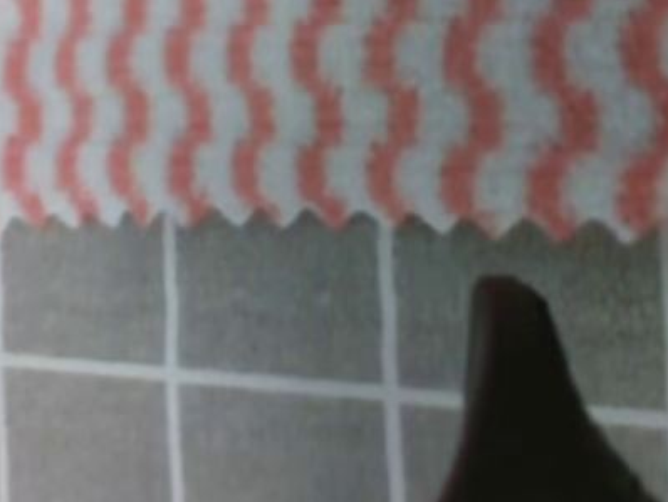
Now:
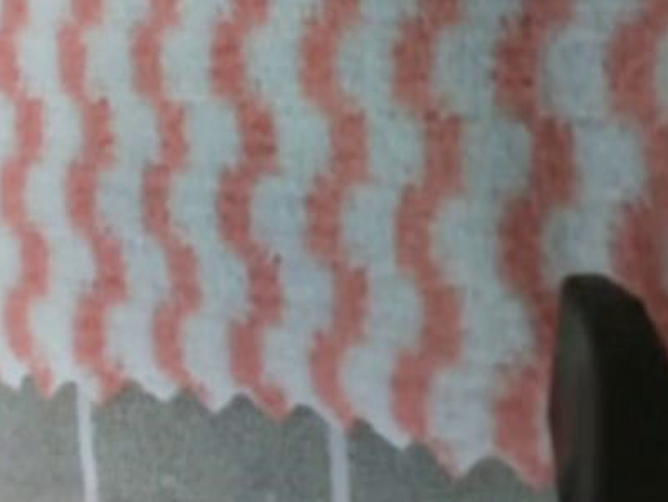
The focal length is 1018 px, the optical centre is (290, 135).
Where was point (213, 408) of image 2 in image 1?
[282, 224]
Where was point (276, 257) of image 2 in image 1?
[338, 89]
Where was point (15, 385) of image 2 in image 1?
[113, 223]
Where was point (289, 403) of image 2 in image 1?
[347, 211]
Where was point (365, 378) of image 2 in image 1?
[410, 180]
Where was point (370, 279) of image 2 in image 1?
[421, 97]
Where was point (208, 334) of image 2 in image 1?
[280, 160]
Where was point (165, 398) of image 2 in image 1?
[239, 223]
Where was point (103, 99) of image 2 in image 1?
out of view
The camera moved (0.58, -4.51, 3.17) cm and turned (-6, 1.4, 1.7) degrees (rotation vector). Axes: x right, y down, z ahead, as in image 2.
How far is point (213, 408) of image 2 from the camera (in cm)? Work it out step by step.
Same point in image 1: (282, 224)
Lens distortion: small
Corrected for the turn = (282, 224) rotated by (6, -1.4, -1.7) degrees = (258, 118)
Shift in y = 118 - 408 = -290 px
Pixels from centre = 118 - 135 = -17 px
Depth = (focal length · move down - pixels from centre · move ahead) / shift = (1018 · (-4.51) - (-17) · 3.17) / (-290) = (-4591.18 - (-53.89)) / (-290) = -4537.29 / (-290) = 15.6 cm
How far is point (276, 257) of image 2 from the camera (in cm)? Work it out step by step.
Same point in image 1: (338, 89)
Lens distortion: small
Corrected for the turn = (338, 89) rotated by (6, -1.4, -1.7) degrees = (310, -20)
Shift in y = -20 - 257 = -277 px
Pixels from centre = -20 - 135 = -155 px
Depth = (focal length · move down - pixels from centre · move ahead) / shift = (1018 · (-4.51) - (-155) · 3.17) / (-277) = (-4591.18 - (-491.35)) / (-277) = -4099.83 / (-277) = 14.8 cm
